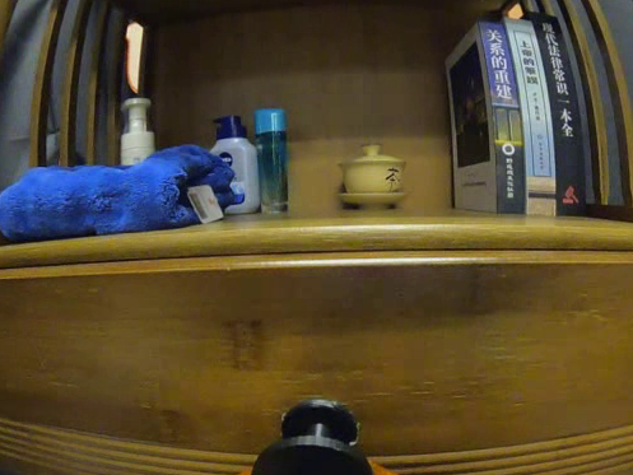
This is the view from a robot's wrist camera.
Out of the spot at (x=125, y=220) and the spot at (x=113, y=255), which is closer in?
The spot at (x=113, y=255).
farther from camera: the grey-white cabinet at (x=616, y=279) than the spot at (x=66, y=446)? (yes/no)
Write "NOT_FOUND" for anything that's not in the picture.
NOT_FOUND
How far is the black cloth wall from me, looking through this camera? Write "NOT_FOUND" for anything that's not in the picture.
NOT_FOUND
Where in the image do you see a round black knob, and how far from the camera (in cm)? Write "NOT_FOUND" for anything that's not in the picture.
(x=315, y=466), 10.4cm
Say whether the folded blue towel at (x=111, y=196) is located less than 14cm from the camera that shot this. (yes/no)
Write "NOT_FOUND" for anything that's not in the picture.
No.
Give me the depth of the spot at (x=125, y=65).
50.5cm.
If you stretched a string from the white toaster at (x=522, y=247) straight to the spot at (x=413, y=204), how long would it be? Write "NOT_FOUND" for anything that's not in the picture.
NOT_FOUND
Is the camera more than 20cm away from the small lidded cup? (yes/no)
Write "NOT_FOUND" for anything that's not in the picture.
Yes.
Find a white pump bottle. Give the pixel, then the depth in cm. Write "NOT_FOUND" for anything that's not in the picture.
(x=138, y=133), 49.6cm
